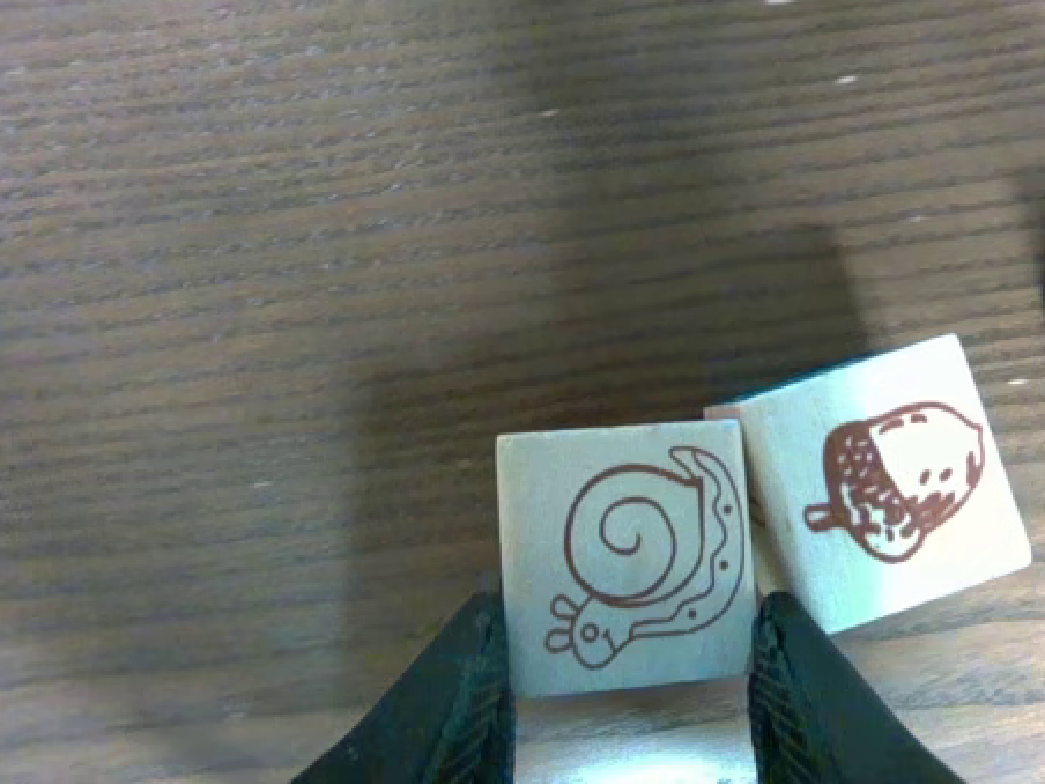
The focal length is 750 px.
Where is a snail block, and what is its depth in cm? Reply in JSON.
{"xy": [627, 572], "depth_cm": 8.8}
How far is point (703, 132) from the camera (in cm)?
12.6
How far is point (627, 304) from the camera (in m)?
0.123
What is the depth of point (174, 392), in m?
0.116
